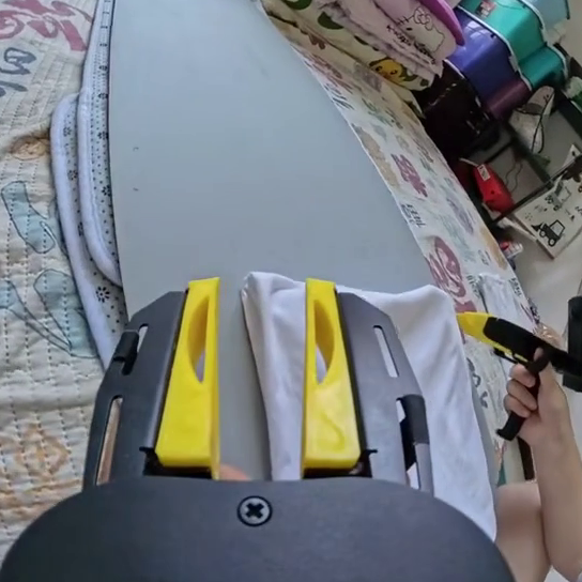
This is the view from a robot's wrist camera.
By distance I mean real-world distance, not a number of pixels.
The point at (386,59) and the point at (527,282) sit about 1.862 metres from each other.
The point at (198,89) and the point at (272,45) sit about 0.430 metres from each other.
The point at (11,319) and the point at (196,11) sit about 0.715 metres from each other.
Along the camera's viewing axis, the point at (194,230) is 0.240 metres out.
